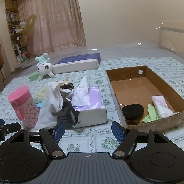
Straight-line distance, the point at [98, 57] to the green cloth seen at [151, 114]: 61.3cm.
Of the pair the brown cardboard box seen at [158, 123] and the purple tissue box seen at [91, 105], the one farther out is the purple tissue box.
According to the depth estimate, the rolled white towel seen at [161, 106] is 27.4cm from the camera.
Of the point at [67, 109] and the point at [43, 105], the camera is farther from the point at [43, 105].
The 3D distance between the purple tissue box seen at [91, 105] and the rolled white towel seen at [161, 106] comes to 21.6cm.
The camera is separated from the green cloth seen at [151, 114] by 28.8cm.
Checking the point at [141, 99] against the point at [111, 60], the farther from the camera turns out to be the point at [111, 60].
